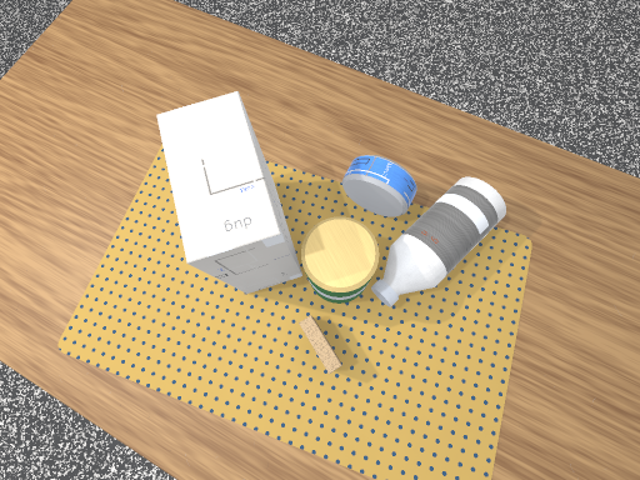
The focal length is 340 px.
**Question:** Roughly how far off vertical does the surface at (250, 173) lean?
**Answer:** about 90°

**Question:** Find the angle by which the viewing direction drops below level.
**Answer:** about 73°

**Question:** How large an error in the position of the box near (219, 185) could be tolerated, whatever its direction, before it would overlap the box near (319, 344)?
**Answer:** about 5.2 cm

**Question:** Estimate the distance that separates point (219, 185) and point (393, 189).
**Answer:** about 18.6 cm

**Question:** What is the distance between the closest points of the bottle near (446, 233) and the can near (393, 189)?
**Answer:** about 1.5 cm

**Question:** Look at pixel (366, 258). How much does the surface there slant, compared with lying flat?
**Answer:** about 0°

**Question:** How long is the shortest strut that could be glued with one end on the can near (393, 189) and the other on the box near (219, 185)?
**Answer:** about 8.1 cm

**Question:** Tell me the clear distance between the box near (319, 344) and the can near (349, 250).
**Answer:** about 2.5 cm

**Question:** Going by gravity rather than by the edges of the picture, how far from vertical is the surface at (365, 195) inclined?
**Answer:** about 0°

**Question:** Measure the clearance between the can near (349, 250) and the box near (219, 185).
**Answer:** about 0.8 cm

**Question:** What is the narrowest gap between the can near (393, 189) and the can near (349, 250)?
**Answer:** about 5.5 cm

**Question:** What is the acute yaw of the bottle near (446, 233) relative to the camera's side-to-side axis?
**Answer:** about 43°

